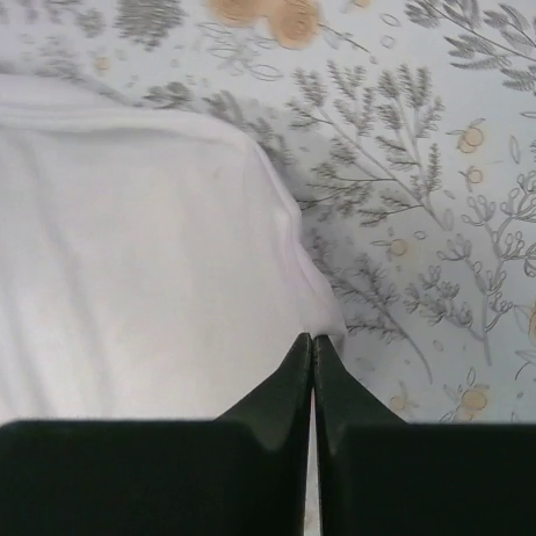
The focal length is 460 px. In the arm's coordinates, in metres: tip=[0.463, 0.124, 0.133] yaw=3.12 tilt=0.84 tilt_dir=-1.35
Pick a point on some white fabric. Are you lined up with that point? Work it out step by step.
White fabric: pixel (132, 277)
Going straight down, the gripper lands at: (368, 304)
Offset right in the image ≈ -0.156 m
Offset up in the image ≈ 0.014 m
Image right, in the arm's axes = (cos(yaw), sin(yaw)) = (cos(3.12), sin(3.12)) = (-1.000, 0.022)
Image up, in the arm's axes = (-sin(yaw), cos(yaw)) = (-0.022, -1.000)
Move = offset right × image right + offset up × image up = -0.156 × (-1.000, 0.022) + 0.014 × (-0.022, -1.000) = (0.156, -0.017) m
New position = tip + move = (0.463, 0.124) + (0.156, -0.017) = (0.619, 0.107) m
Distance to move = √(0.156² + (-0.017)²) = 0.157 m
Lined up (within 0.02 m)? 0.157 ≥ 0.02, so no
